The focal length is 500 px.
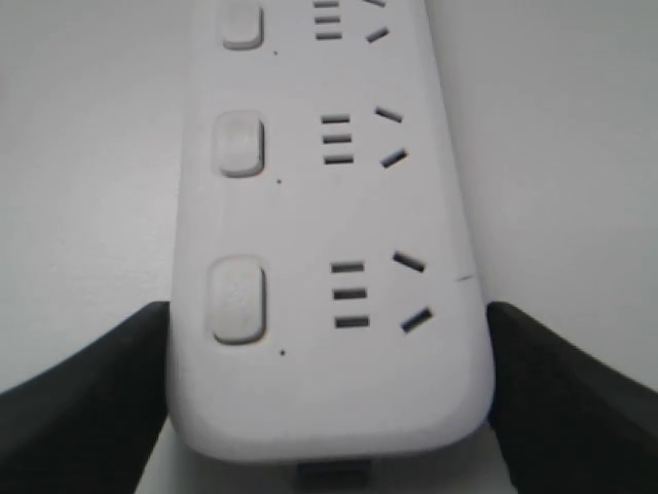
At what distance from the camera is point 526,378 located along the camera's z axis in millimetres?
83

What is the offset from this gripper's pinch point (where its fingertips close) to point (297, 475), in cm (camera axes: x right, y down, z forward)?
(-0.9, 2.9, 0.3)

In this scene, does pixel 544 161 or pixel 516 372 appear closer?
pixel 516 372

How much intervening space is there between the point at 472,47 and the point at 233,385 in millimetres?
142

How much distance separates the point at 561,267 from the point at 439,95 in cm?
6.1

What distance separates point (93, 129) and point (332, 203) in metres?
0.099

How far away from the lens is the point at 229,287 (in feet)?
0.357

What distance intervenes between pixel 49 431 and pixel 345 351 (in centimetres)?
5.5

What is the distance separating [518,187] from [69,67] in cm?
15.9

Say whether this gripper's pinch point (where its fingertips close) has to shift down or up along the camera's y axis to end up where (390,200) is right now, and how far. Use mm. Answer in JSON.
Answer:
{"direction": "up", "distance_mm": 37}

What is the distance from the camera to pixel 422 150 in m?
0.124

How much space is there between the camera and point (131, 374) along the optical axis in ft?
0.305

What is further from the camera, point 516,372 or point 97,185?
point 97,185

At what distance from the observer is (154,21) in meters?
0.190

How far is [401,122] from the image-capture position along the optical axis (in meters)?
0.127

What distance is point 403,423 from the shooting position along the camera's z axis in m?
0.098

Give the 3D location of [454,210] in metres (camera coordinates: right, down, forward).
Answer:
(0.030, -0.003, 0.118)

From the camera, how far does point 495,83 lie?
0.174m

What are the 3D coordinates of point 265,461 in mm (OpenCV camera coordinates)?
(-12, 45, 98)

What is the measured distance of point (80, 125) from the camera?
0.172 meters

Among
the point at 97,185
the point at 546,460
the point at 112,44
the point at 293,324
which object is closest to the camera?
the point at 546,460

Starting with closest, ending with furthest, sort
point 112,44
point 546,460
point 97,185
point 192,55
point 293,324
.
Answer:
point 546,460 → point 293,324 → point 192,55 → point 97,185 → point 112,44

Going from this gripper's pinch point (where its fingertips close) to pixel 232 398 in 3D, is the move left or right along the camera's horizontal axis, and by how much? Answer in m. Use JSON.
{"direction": "left", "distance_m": 0.020}

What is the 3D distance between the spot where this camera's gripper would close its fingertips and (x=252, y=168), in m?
0.049

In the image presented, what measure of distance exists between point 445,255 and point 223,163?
0.185 feet

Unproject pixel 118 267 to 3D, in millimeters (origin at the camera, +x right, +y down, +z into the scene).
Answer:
(-61, 13, 150)
